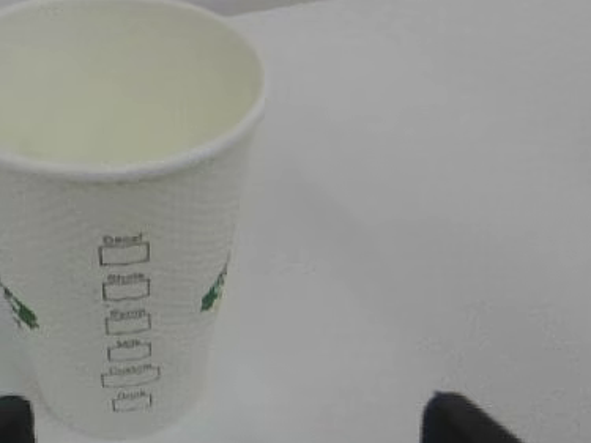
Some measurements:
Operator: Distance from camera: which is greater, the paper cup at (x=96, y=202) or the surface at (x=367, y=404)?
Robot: The surface at (x=367, y=404).
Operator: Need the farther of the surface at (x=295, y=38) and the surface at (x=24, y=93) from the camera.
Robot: The surface at (x=295, y=38).
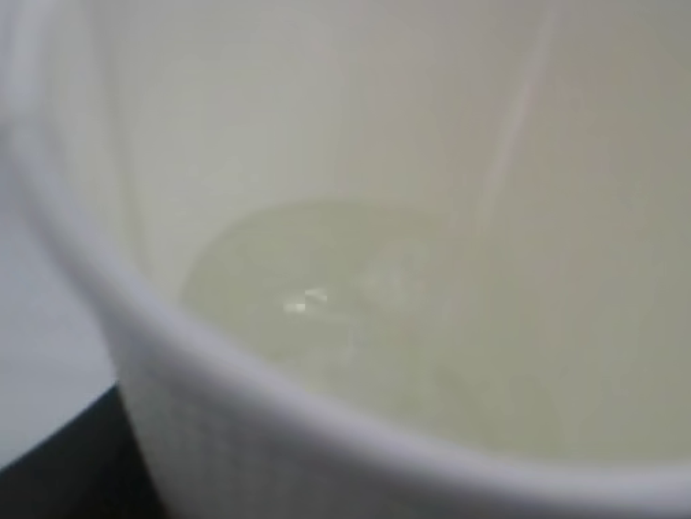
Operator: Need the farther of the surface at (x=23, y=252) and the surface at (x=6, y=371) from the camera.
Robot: The surface at (x=23, y=252).
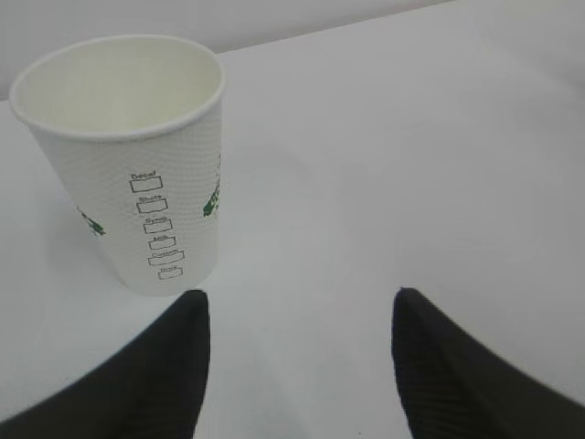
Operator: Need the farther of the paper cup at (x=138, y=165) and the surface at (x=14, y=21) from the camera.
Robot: The surface at (x=14, y=21).
